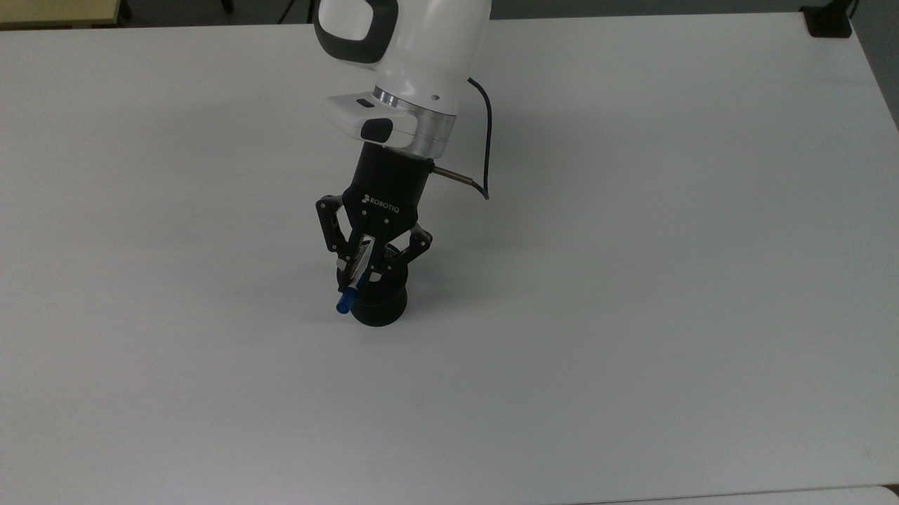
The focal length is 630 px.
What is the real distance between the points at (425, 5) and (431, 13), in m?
0.009
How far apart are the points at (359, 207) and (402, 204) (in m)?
0.047
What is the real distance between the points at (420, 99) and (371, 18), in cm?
8.7
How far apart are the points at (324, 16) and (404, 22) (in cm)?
8.9
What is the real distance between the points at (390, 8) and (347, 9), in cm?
4.5
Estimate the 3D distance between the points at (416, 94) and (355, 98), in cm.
6.0
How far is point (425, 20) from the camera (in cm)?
57.2
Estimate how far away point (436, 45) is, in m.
0.576
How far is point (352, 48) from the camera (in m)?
0.612
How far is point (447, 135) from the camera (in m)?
0.633
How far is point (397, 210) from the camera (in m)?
0.663
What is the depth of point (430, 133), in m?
0.611
